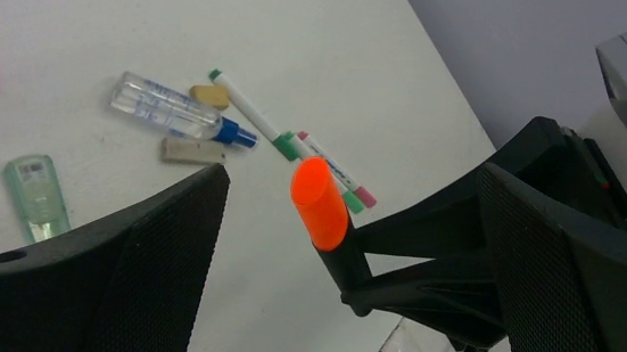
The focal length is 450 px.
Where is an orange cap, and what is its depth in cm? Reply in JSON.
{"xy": [316, 199], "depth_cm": 17.2}
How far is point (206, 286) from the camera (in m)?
0.365
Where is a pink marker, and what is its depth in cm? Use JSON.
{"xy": [347, 180], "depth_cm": 50.6}
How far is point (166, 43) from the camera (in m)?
0.425
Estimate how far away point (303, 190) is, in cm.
17.5
